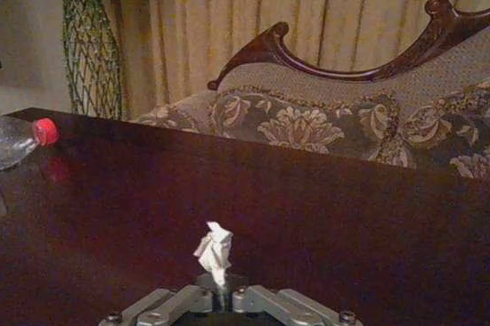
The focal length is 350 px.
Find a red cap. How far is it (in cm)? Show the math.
Position in the image: (45, 128)
Edge pixels: (41, 118), (50, 143)
Size in the image = sqrt((50 - 41)**2 + (143 - 118)**2) = 27 px
Physical size ~ 3.4 cm
Depth = focal length * physical size / size in the image = 350 * 3.4 / 27 = 44.1 cm
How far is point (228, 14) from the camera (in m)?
2.071
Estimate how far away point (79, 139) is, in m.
0.506
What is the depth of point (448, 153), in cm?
107.7
